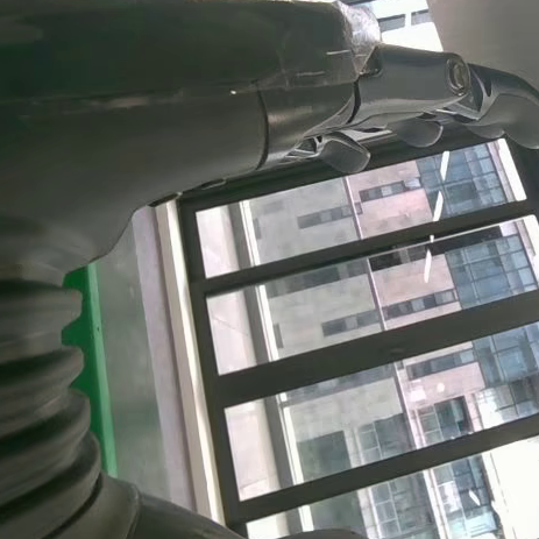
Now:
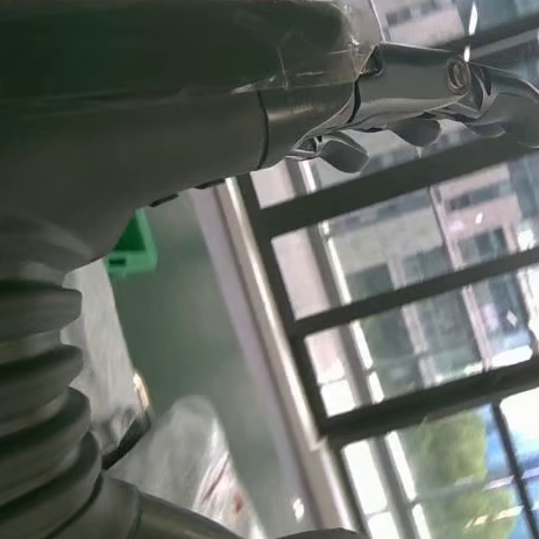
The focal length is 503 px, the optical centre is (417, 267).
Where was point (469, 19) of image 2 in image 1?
[435, 204]
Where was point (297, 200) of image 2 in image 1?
[257, 368]
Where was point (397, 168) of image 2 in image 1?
[361, 339]
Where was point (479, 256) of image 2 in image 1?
[440, 428]
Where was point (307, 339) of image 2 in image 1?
[249, 520]
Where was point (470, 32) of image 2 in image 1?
[436, 218]
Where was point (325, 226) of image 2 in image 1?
[282, 395]
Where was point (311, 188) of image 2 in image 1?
[273, 353]
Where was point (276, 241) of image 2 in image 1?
[229, 410]
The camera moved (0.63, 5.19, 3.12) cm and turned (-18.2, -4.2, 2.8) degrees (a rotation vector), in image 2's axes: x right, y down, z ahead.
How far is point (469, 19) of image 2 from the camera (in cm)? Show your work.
Match in image 1: (435, 204)
Lens distortion: small
Without the rotation = (435, 204) rotated by (18.2, 4.2, -2.8) degrees = (468, 26)
Disparity in y = 26 - 19 = 7 px, too small to triangulate
Depth by eye ≈ 270.3 cm
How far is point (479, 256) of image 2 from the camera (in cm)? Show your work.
Match in image 1: (440, 428)
Lens distortion: small
Without the rotation = (440, 428) rotated by (18.2, 4.2, -2.8) degrees = (479, 261)
Disparity in y = 261 - 256 = 5 px, too small to triangulate
Depth by eye ≈ 274.1 cm
